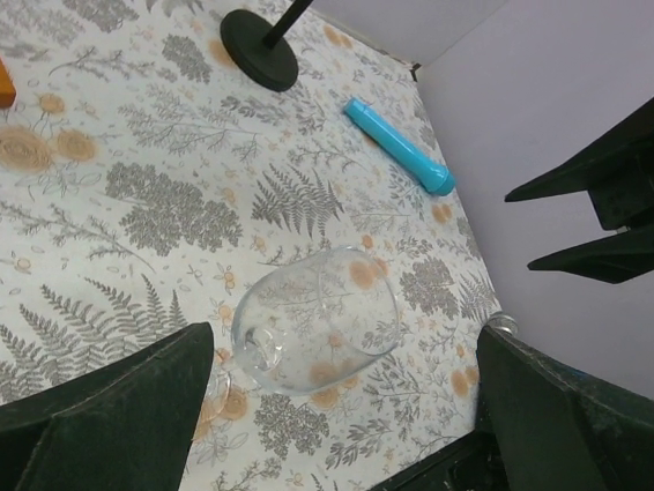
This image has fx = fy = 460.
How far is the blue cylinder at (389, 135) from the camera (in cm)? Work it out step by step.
Actual span ≈ 23.3 cm
Endpoints: (350, 99), (450, 192)
Span in pixels = sqrt((450 - 350)^2 + (192 - 99)^2) = 137 px
Distance = focal length * actual span / span in pixels = 460 * 23.3 / 137 = 78.2 cm
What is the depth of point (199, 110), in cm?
48.2
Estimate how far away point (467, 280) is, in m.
0.78
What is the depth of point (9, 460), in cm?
6.2
